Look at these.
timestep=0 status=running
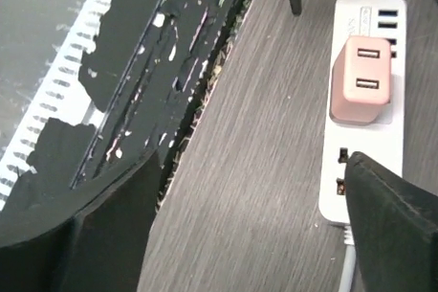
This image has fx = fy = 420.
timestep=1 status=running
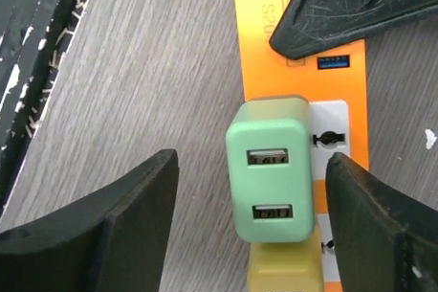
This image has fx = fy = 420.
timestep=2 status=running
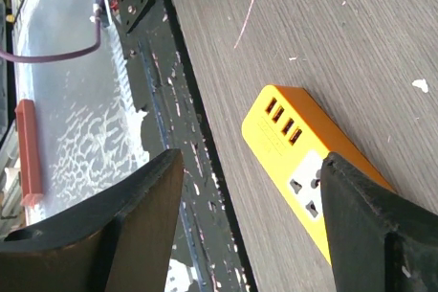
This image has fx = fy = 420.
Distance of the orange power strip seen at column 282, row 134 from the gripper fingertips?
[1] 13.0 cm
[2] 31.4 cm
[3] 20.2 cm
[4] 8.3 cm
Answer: 1
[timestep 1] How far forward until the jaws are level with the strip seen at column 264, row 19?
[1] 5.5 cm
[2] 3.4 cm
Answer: 1
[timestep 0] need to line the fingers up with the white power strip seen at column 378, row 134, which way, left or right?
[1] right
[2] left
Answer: 1
